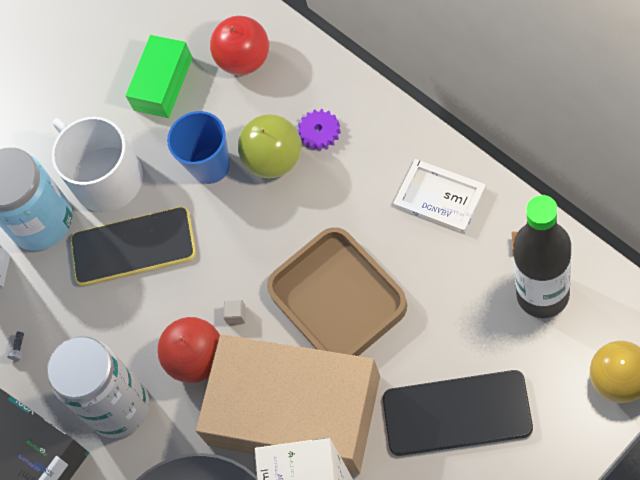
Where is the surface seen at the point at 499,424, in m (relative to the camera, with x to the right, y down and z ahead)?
(0.195, 0.201, 1.504)

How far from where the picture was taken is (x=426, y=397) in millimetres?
1528

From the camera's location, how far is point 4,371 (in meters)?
1.627

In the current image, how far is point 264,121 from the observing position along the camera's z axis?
1628 mm

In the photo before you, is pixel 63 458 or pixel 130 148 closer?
pixel 63 458

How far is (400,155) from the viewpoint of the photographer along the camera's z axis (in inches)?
65.34

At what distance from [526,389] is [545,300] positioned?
0.101 metres

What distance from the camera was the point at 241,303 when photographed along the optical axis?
1592 millimetres

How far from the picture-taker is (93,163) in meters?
1.716

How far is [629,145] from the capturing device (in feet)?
6.460

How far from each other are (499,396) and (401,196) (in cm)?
26.8

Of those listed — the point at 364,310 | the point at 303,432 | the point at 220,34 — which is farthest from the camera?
the point at 220,34

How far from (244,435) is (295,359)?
0.099 m

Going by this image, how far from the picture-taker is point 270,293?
62.75 inches

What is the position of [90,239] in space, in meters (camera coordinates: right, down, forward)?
(-0.277, -0.001, 1.670)

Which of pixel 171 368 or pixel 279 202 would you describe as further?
pixel 279 202

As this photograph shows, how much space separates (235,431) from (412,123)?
17.44 inches
